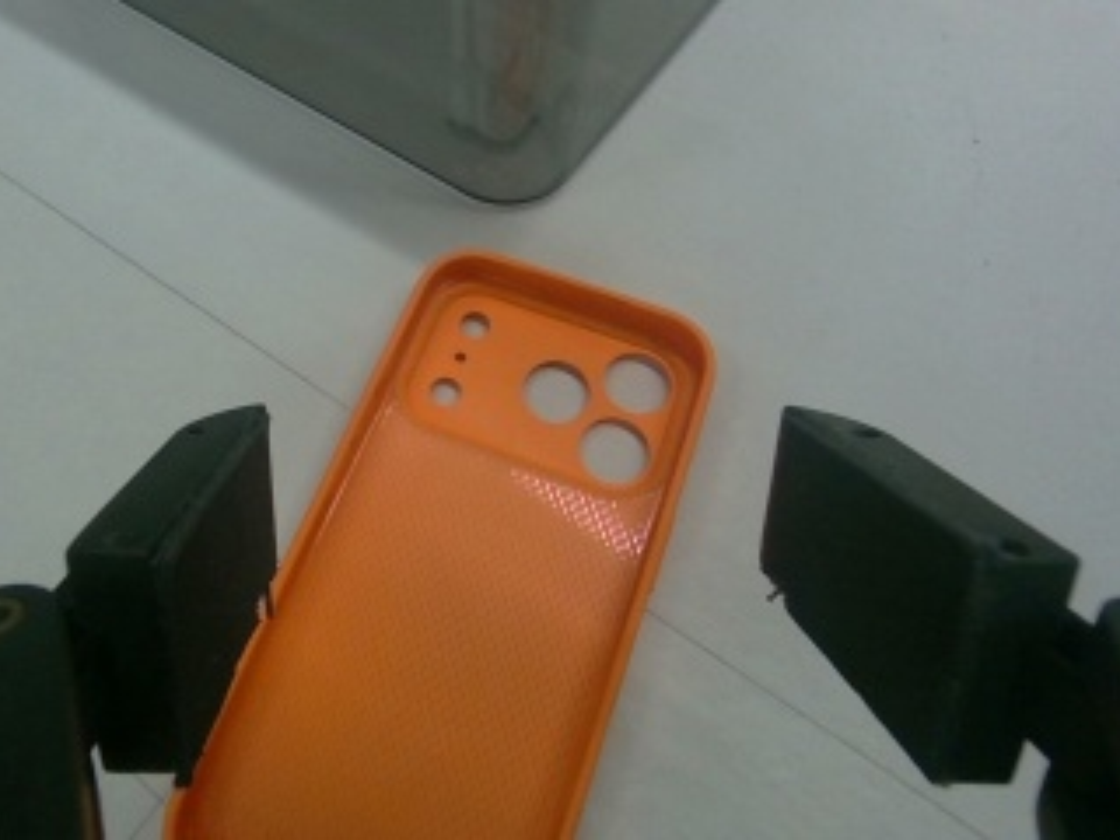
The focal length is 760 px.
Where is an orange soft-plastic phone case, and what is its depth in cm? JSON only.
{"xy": [411, 722], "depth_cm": 16.2}
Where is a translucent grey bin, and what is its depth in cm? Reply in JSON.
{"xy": [484, 85], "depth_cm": 17.8}
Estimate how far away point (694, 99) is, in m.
0.23
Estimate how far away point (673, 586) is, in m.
0.17
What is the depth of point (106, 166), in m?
0.23
